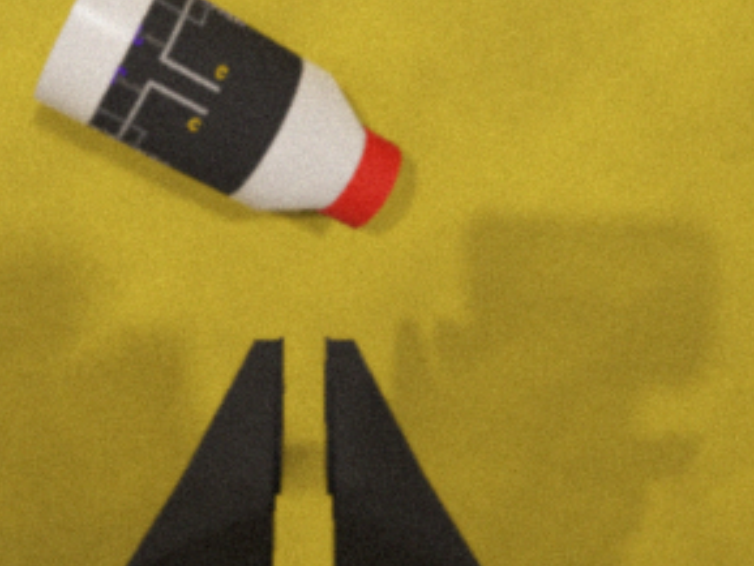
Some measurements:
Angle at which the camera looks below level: 60°
